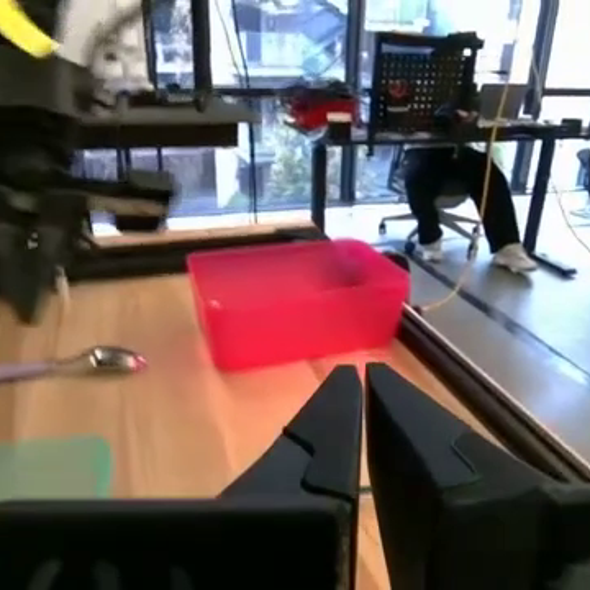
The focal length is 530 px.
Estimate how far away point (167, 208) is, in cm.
37.0
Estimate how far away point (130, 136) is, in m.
0.912
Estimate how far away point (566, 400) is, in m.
1.875
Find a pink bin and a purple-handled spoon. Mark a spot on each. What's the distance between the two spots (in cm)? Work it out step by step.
Pink bin: at (302, 300), depth ≈ 43.9 cm
Purple-handled spoon: at (105, 359), depth ≈ 44.6 cm
Offset across the image ≈ 17.3 cm
Depth offset = 44.6 − 43.9 = 0.7 cm
Total distance = √(offset across the image² + depth offset²) = √(17.3² + 0.7²) = 17.3 cm
